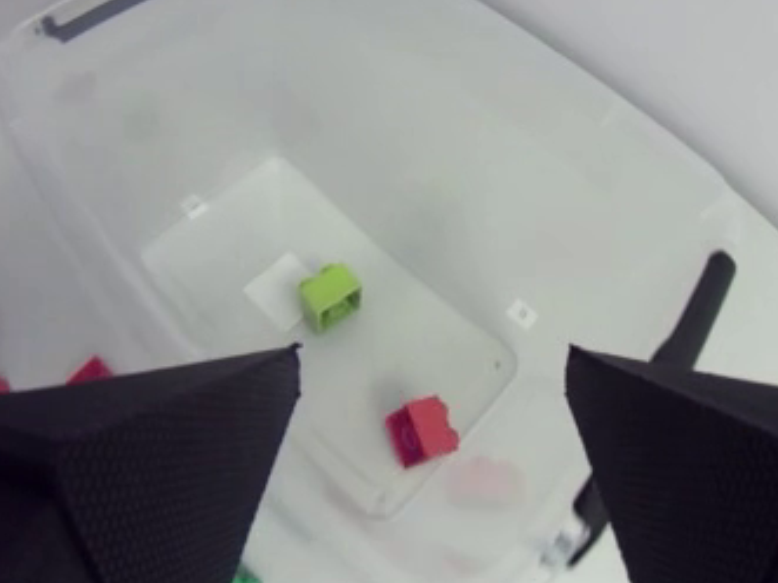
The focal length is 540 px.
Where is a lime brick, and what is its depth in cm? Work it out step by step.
Location: (330, 297)
Opposite edges: (302, 313), (357, 277)
Apparent size = √((357 − 302)² + (313 − 277)²) = 66 px
Actual size ≈ 3.8 cm
Depth = focal length × actual size ÷ apparent size = 540 × 3.8 ÷ 66 = 31.1 cm
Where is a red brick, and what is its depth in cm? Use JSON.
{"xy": [421, 429], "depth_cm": 25.3}
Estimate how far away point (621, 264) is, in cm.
23.6
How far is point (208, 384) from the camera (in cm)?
7.2
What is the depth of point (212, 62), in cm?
27.9
